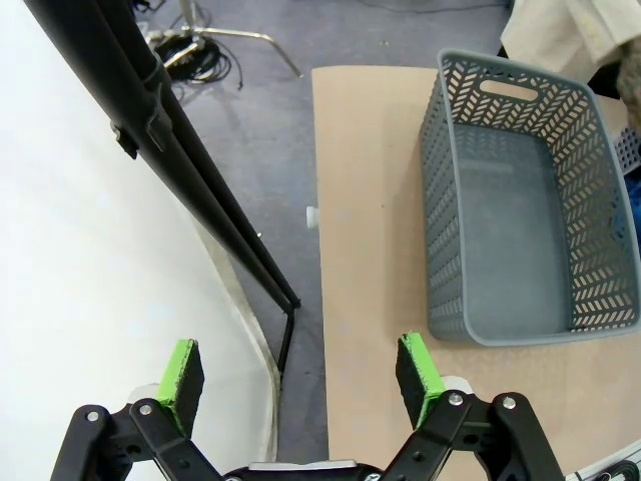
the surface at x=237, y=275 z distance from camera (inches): 52.3
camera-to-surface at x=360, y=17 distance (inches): 66.2
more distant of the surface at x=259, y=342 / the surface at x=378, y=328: surface at x=259, y=342
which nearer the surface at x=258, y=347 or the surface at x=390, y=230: surface at x=390, y=230
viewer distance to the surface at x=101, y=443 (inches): 2.9
